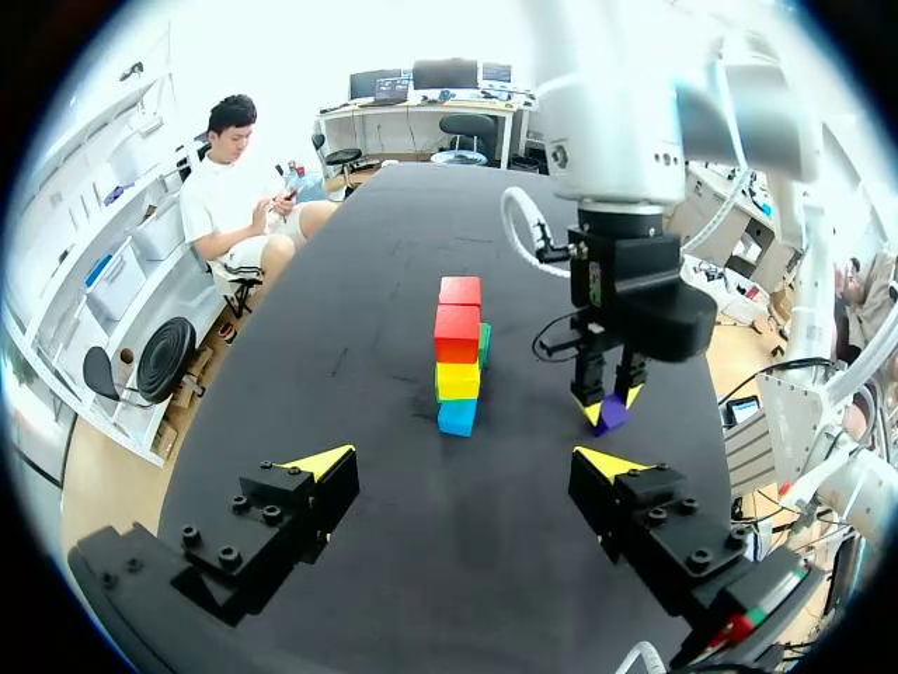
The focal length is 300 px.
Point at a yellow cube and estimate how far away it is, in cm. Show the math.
Location: (456, 378)
Edges: (437, 381), (479, 381)
Size in pixels = 479 − 437 = 42 px
Actual size ≈ 3.1 cm
Distance from the camera = focal length × actual size / size in pixels = 300 × 3.1 / 42 = 22.1 cm
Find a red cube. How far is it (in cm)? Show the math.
Location: (456, 330)
Edges: (456, 306), (456, 362)
Size in pixels = 362 − 306 = 56 px
Actual size ≈ 4.0 cm
Distance from the camera = focal length × actual size / size in pixels = 300 × 4.0 / 56 = 21.4 cm
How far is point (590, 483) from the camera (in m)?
0.08
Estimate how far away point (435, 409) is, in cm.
29.1
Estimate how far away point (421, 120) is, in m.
2.35
